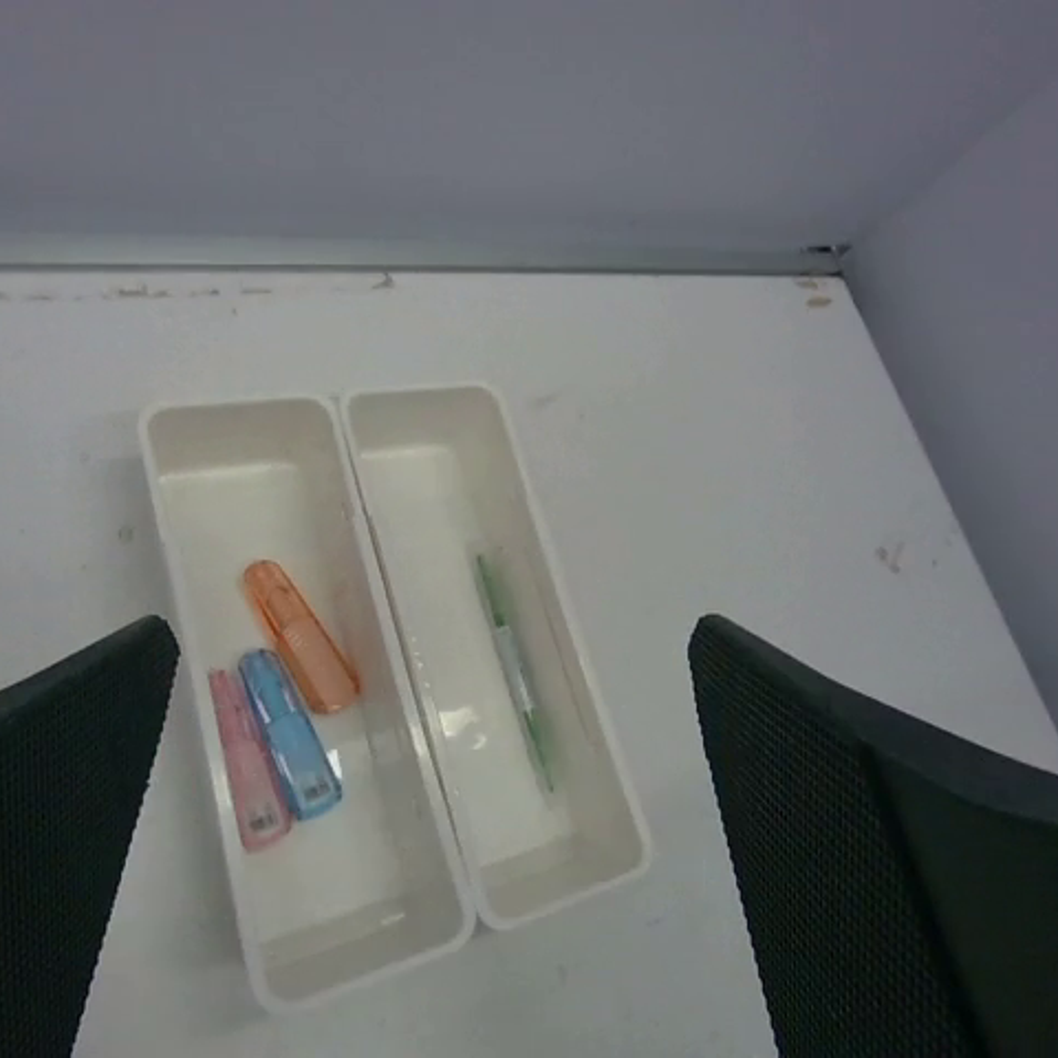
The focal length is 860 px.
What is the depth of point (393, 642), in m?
0.41
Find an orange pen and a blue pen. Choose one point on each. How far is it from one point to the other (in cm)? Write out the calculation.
Orange pen: at (320, 671), depth: about 43.1 cm
Blue pen: at (311, 792), depth: about 40.6 cm
Offset across the image: about 5.3 cm
Depth offset = 43.1 - 40.6 = 2.5 cm
Total distance = sqrt(offset across the image^2 + depth offset^2) = sqrt(5.3^2 + 2.5^2) = 5.9 cm
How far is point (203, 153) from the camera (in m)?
0.47
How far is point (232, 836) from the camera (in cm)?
34.6
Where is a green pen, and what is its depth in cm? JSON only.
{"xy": [508, 649], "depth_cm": 48.2}
